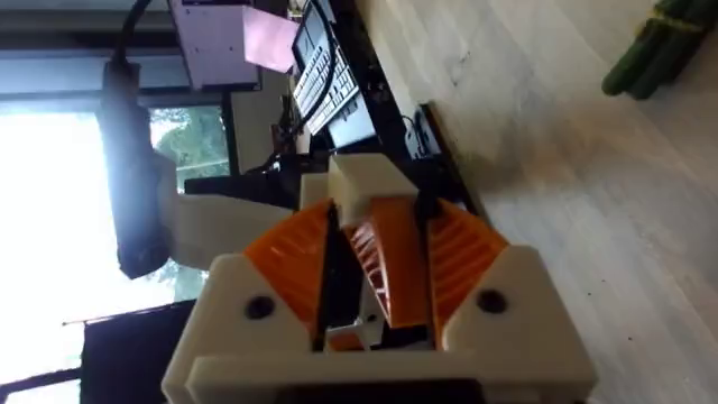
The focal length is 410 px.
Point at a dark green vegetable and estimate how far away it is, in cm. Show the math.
Position in the image: (659, 55)
Opposite edges: (638, 31), (686, 64)
Span in the image = √((686 - 638)² + (64 - 31)²) = 58 px
Real span ≈ 3.3 cm
Depth = focal length × real span / span in the image = 410 × 3.3 / 58 = 23.3 cm
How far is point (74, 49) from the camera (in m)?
2.784
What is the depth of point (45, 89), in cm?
293.7
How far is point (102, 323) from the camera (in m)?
1.725
